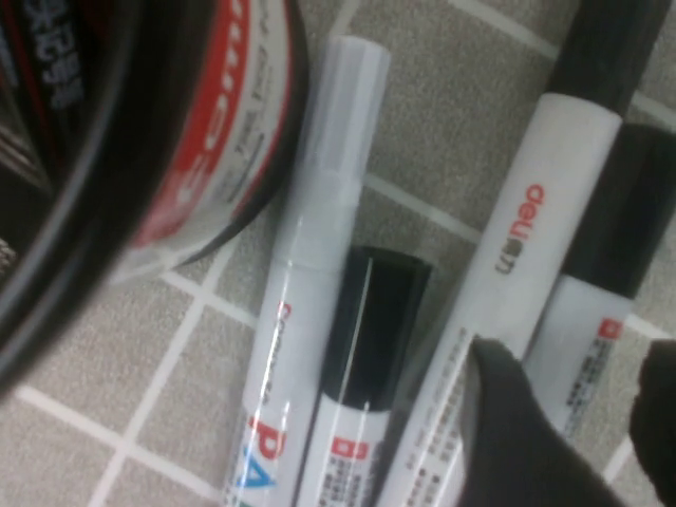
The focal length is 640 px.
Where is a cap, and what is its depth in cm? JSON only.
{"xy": [383, 282], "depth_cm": 11.9}
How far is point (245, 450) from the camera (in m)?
0.126
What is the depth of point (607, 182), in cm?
11.7
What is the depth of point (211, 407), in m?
0.138
